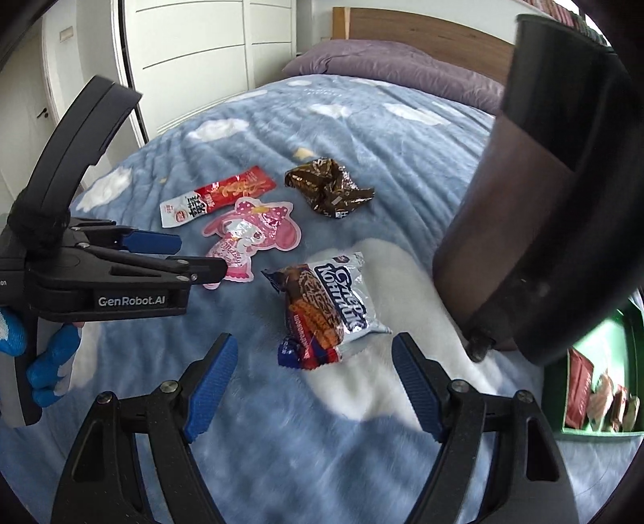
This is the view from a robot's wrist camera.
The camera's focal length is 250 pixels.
The camera is separated from the surface at (113, 188) by 34.1 cm.
The camera is separated from the surface at (294, 481) by 10.9 cm.
The camera is separated from the surface at (292, 204) by 25.5 cm.
The camera is separated from the surface at (432, 111) by 54.5 cm.
The camera is separated from the surface at (281, 344) by 15.7 cm.
